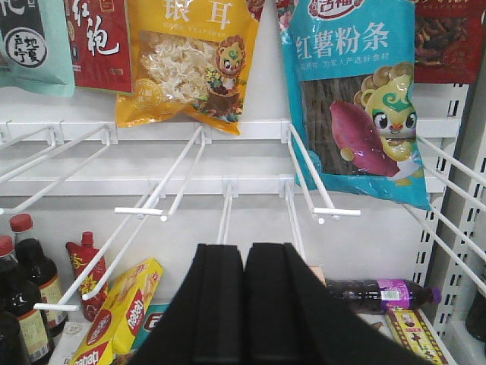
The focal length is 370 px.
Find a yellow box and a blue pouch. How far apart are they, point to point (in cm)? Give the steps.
Yellow box: at (110, 336), depth ≈ 54.2 cm
Blue pouch: at (348, 49), depth ≈ 46.8 cm
Offset across the image ≈ 50.6 cm
Depth offset = 54.2 - 46.8 = 7.4 cm
Distance = √(offset across the image² + depth offset²) = √(50.6² + 7.4²) = 51.1 cm
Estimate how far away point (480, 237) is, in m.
0.69
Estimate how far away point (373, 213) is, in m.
0.68
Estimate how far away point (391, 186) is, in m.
0.50
